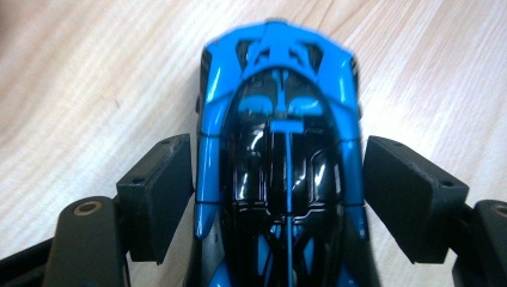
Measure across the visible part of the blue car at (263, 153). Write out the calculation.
True span ≈ 5.3 cm
Edge pixels: (199, 153), (360, 153)
Span in the image = 360 - 199 = 161 px
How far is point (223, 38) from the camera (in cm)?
11.4
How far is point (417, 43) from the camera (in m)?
0.144
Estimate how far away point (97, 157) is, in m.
0.118
